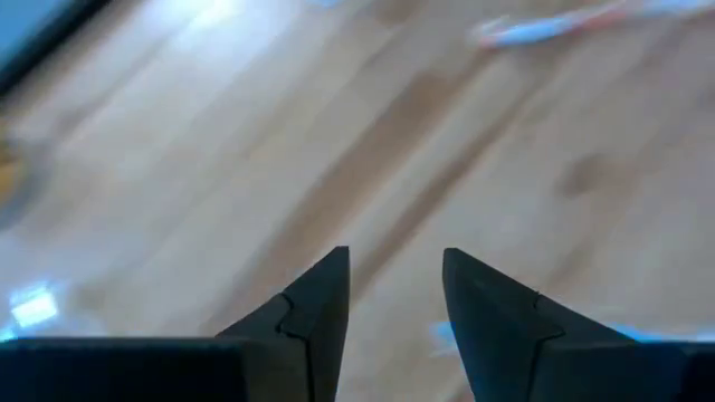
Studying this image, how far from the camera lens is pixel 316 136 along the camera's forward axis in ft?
1.007

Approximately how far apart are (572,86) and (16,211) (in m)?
0.495

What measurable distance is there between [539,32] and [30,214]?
18.66 inches

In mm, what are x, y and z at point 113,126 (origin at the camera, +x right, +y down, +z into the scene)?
(-233, -74, 338)

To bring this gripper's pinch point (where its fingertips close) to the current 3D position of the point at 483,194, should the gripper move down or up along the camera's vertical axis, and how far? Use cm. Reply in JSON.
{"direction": "up", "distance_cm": 2.6}

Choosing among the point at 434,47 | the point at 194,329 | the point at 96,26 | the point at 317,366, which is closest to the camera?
the point at 317,366

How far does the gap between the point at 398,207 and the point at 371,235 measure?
0.030 meters

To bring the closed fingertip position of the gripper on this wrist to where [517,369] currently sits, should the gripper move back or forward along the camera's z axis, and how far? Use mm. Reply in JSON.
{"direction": "back", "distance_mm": 47}

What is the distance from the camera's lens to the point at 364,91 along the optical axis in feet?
1.027

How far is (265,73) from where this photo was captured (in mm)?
333

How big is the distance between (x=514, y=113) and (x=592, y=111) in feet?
0.192

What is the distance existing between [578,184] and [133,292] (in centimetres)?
35.5

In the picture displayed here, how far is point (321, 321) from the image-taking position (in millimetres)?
67

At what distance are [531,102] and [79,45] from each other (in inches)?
17.59

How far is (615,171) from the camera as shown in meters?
0.265

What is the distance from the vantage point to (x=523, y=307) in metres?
0.068

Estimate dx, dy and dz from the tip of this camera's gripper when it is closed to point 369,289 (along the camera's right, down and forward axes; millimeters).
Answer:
(-3, 43, 156)

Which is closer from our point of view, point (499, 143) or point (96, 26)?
point (499, 143)

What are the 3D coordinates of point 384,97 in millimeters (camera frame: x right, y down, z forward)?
(21, -91, 308)

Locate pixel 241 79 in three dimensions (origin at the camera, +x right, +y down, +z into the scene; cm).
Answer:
(-10.9, -11.6, 33.4)

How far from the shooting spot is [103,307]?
288 millimetres

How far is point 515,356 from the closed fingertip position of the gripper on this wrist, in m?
0.050

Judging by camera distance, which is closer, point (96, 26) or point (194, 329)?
point (194, 329)

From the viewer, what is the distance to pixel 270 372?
42 mm

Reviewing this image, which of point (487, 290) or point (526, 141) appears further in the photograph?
point (526, 141)

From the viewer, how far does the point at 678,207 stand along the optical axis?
252 mm

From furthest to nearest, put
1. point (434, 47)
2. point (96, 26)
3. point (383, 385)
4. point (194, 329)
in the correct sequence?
point (96, 26) → point (434, 47) → point (194, 329) → point (383, 385)
